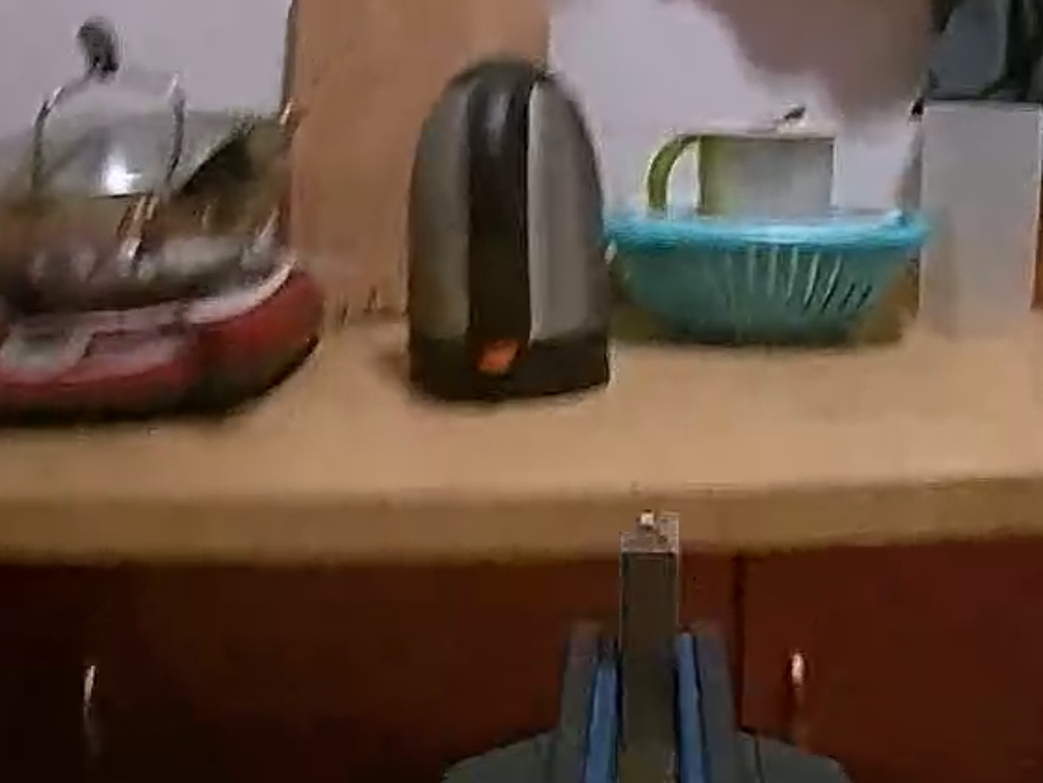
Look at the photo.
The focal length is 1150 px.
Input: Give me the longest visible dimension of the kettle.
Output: approx. 23.0 centimetres
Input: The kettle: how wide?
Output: approx. 13.7 centimetres
